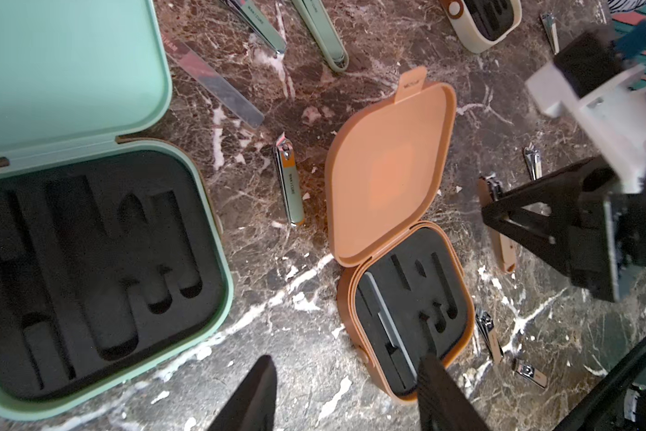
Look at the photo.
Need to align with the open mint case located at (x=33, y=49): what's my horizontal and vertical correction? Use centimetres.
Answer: left 13.3; up 8.1
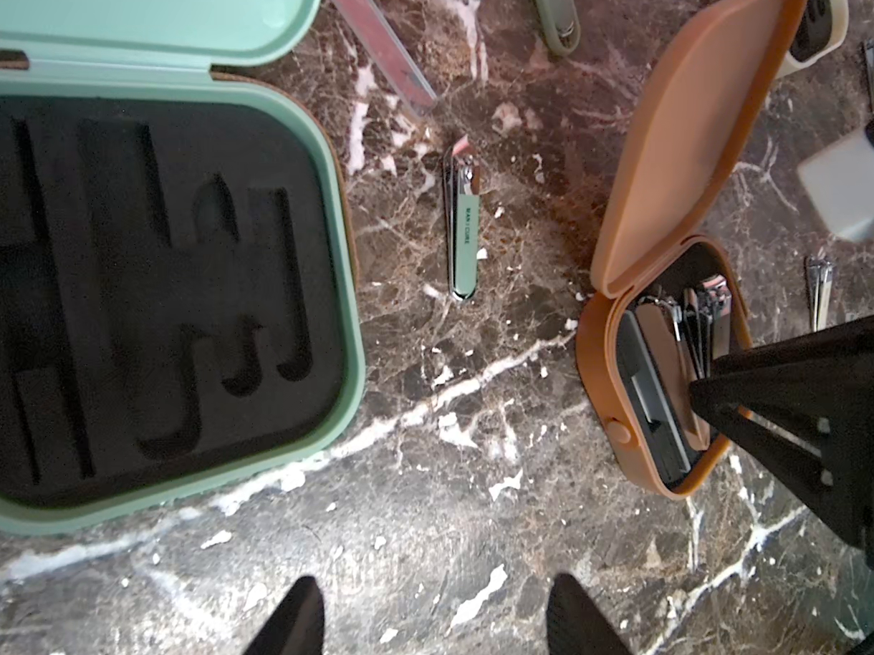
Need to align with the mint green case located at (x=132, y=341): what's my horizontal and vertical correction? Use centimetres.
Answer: left 8.4; up 2.4
